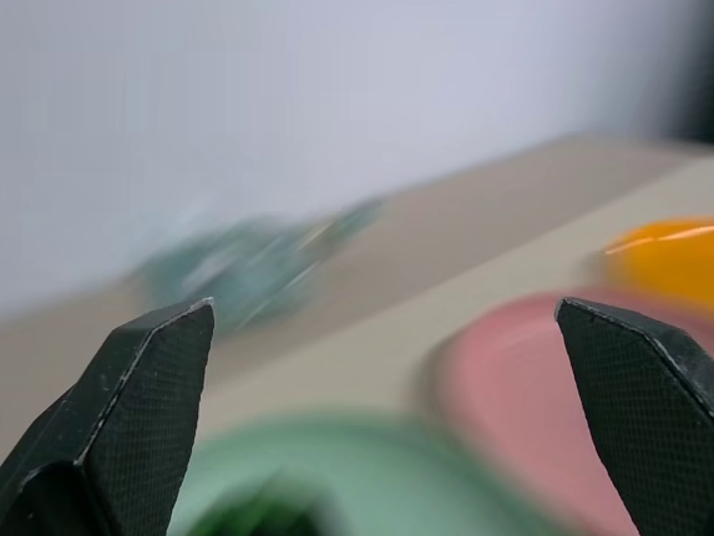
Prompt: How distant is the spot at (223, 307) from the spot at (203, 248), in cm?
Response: 9.6 cm

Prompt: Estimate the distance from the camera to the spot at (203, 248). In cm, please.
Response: 42.9 cm

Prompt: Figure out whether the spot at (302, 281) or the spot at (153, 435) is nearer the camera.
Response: the spot at (153, 435)

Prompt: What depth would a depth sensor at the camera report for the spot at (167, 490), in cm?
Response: 7.4 cm

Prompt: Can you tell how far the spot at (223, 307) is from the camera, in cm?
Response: 35.3 cm

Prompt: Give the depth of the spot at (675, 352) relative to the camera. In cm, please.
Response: 7.1 cm

